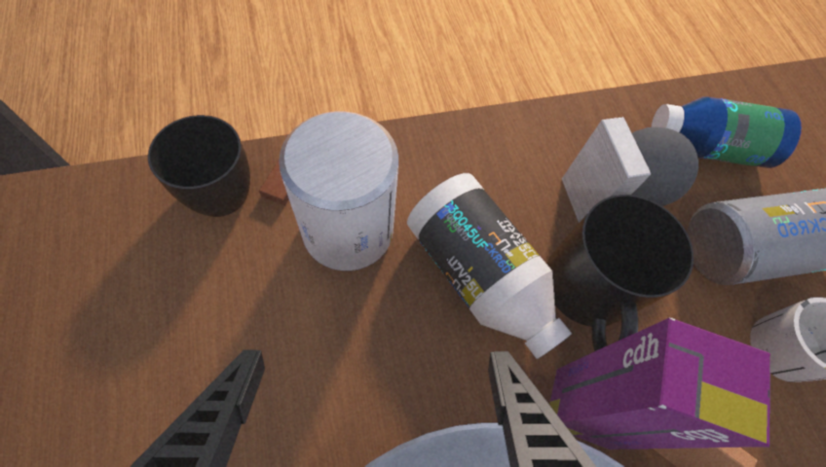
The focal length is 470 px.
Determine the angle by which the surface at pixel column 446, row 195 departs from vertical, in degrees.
78 deg
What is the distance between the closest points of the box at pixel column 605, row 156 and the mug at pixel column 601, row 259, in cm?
1 centimeter
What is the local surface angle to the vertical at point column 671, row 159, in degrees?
67 deg
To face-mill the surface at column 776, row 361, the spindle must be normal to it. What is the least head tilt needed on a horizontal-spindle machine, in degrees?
3 deg
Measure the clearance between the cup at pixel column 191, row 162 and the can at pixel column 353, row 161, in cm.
4 centimeters
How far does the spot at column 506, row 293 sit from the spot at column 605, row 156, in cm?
14 centimeters
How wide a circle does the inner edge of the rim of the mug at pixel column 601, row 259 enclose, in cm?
7 centimeters
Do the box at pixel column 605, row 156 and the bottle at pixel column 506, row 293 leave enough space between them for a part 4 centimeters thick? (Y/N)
Y
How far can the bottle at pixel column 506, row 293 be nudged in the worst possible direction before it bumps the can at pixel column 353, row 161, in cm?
1 centimeter
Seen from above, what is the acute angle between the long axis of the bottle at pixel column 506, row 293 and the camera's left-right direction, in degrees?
56 deg
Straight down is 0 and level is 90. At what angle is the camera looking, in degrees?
26 deg
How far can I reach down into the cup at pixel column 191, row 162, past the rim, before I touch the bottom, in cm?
6 centimeters
